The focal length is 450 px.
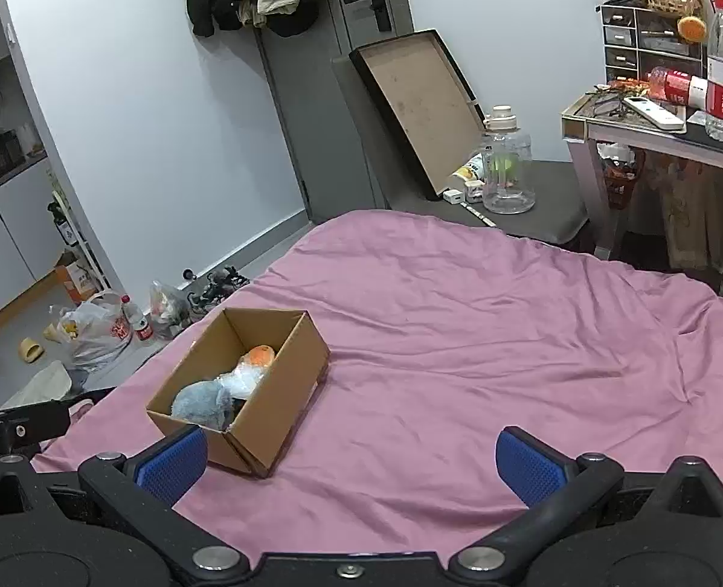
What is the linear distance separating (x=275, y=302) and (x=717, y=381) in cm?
68.3

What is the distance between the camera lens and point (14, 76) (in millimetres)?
2020

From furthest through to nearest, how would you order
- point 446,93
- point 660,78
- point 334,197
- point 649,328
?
1. point 334,197
2. point 446,93
3. point 660,78
4. point 649,328

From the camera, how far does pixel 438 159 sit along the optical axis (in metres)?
1.060

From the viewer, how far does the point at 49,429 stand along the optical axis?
0.523 feet

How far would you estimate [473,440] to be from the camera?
45.3 cm

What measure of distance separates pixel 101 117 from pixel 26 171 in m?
1.209

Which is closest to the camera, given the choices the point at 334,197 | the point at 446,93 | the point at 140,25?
the point at 446,93

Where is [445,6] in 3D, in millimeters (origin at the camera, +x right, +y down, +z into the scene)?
(235, -799, 1055)

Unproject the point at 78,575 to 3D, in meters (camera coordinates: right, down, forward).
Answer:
(-0.038, 0.037, 0.042)

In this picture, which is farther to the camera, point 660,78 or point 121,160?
point 121,160

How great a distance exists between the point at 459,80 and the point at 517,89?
0.166 meters

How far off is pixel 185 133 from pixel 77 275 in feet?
2.799

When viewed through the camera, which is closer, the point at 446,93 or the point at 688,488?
the point at 688,488

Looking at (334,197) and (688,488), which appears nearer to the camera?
(688,488)

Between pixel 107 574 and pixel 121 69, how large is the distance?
167.3cm

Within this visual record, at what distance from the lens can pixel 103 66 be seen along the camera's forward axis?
1.215m

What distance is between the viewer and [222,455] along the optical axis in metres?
0.461

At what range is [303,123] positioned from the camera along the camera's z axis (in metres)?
1.746

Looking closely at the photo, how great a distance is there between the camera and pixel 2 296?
2016 mm

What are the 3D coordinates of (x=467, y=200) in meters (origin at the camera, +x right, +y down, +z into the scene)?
(0.240, -0.211, 0.991)

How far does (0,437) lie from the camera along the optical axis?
12.9 centimetres

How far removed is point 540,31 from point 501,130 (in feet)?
1.257
